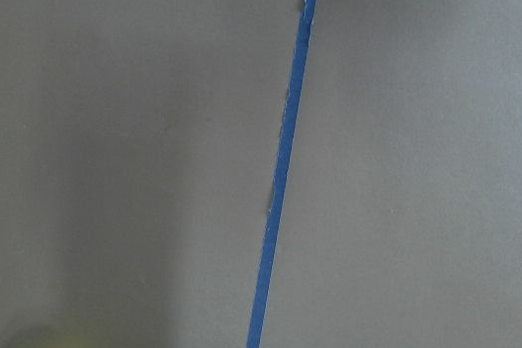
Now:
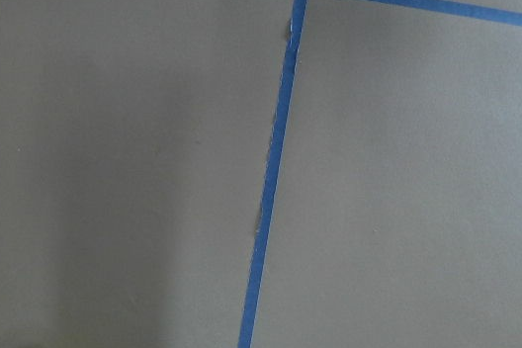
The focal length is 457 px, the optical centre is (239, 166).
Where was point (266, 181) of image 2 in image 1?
[279, 158]
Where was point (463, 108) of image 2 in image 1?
[484, 82]
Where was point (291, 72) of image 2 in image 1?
[304, 45]
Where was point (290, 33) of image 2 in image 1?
[304, 4]
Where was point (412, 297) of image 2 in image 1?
[429, 277]
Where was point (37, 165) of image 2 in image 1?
[43, 142]
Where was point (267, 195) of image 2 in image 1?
[280, 173]
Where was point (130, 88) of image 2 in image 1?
[137, 62]
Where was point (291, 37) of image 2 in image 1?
[305, 8]
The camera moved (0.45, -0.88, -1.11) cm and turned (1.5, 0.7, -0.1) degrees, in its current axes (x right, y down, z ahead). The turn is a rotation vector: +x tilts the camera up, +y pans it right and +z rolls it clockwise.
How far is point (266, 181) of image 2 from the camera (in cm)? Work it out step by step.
Same point in image 1: (279, 158)
Lens distortion: small
Without the rotation = (279, 158) rotated by (-1.5, -0.7, 0.1) degrees = (273, 170)
Disparity in y = 170 - 181 = -11 px
Pixels from centre = 170 - 166 = 4 px
Depth = (focal length * move down - pixels from centre * move ahead) / disparity = (457 * (-0.88) - 4 * (-1.11)) / (-11) = (-402.16 - (-4.44)) / (-11) = -397.72 / (-11) = 36.2 cm
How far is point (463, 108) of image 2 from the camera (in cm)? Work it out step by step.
Same point in image 1: (484, 82)
Lens distortion: small
Without the rotation = (484, 82) rotated by (-1.5, -0.7, 0.1) degrees = (476, 95)
Disparity in x = 476 - 463 = 13 px
Pixels from centre = 476 - 239 = 237 px
Depth = (focal length * move right - pixels from centre * move ahead) / disparity = (457 * 0.45 - 237 * (-1.11)) / 13 = (205.65 - (-263.07)) / 13 = 468.72 / 13 = 36.1 cm
